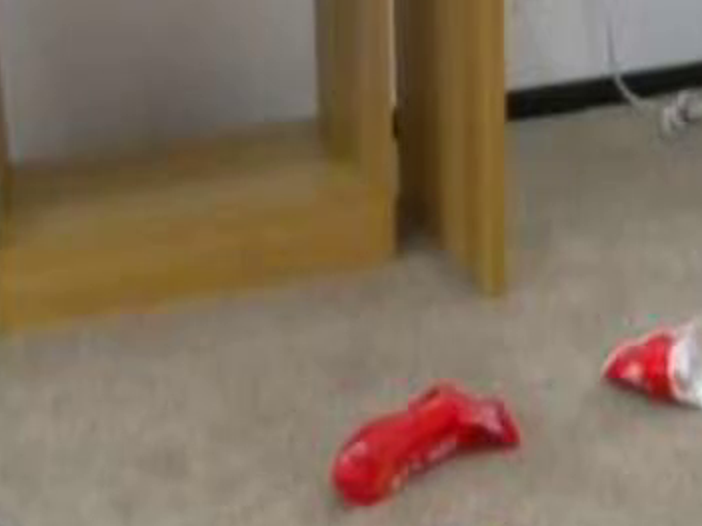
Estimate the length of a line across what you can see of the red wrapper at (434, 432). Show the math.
Physical span ≈ 19.8 cm
Edge pixels: (333, 473), (502, 405)
Apparent span = sqrt((502 - 333)^2 + (473 - 405)^2) = 182 px
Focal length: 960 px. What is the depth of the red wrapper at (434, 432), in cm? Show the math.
Depth = focal length * physical span / apparent span = 960 * 19.8 / 182 = 104.4 cm
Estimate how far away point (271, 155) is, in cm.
160.9
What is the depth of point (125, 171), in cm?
159.2
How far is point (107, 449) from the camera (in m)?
1.07
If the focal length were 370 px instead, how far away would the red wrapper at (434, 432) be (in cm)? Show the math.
Depth = focal length * physical span / apparent span = 370 * 19.8 / 182 = 40.3 cm
